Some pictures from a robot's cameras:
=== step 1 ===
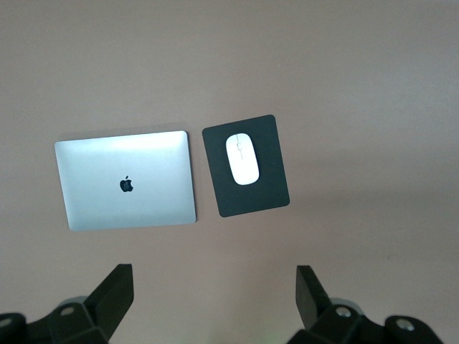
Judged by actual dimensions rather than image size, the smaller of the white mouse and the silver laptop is the white mouse.
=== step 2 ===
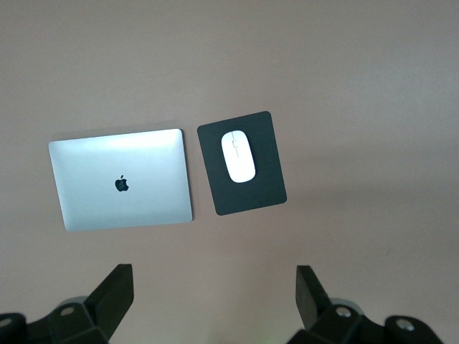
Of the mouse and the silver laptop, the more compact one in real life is the mouse.
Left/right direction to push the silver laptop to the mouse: right.
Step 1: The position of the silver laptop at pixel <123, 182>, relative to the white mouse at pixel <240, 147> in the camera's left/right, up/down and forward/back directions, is 10.4 inches to the left, 3.0 inches down and 1.3 inches forward.
